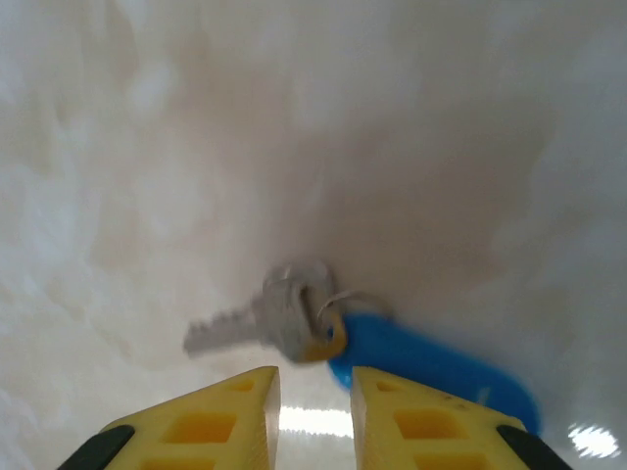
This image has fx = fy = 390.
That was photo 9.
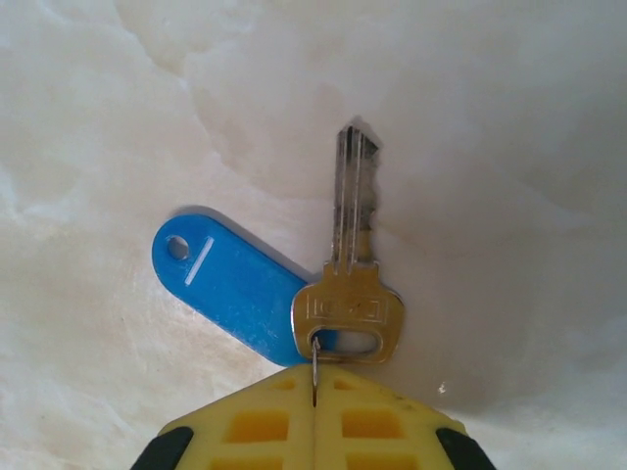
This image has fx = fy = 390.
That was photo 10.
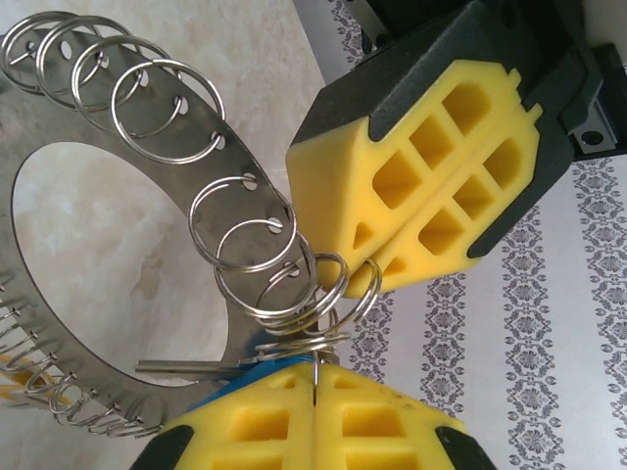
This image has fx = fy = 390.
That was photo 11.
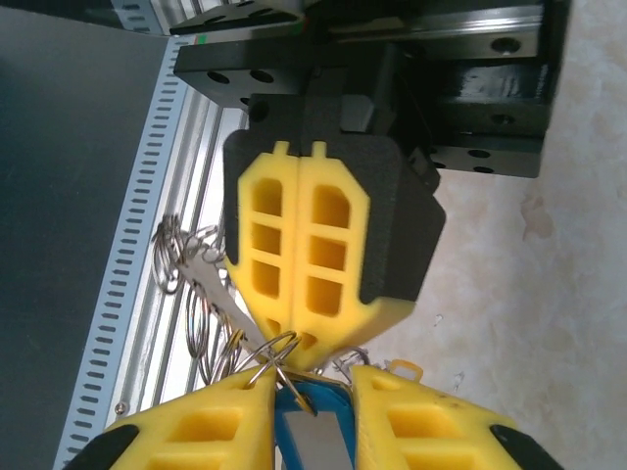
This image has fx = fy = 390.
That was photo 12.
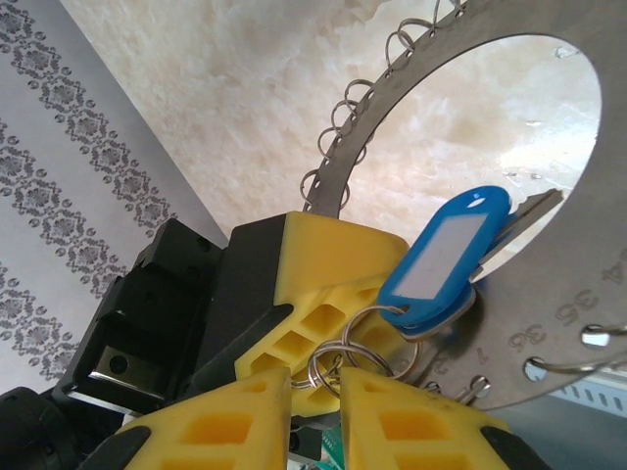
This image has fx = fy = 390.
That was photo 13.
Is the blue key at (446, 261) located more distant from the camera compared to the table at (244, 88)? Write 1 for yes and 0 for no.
0
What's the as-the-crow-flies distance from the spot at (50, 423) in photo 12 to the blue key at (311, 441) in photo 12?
approx. 38.2 cm
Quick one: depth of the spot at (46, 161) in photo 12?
approx. 43.2 cm
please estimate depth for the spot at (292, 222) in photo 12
approx. 10.0 cm
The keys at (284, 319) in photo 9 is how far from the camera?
approx. 10.1 cm
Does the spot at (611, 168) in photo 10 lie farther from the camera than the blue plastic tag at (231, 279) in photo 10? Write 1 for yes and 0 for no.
0
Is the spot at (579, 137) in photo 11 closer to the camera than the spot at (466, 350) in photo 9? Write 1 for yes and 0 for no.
0
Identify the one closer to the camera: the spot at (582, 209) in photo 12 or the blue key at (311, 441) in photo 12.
the blue key at (311, 441) in photo 12
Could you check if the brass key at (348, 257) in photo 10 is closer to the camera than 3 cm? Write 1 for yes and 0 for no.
0
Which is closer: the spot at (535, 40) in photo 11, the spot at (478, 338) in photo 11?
the spot at (535, 40) in photo 11
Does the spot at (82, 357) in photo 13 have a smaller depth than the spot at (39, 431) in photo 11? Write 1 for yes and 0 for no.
1
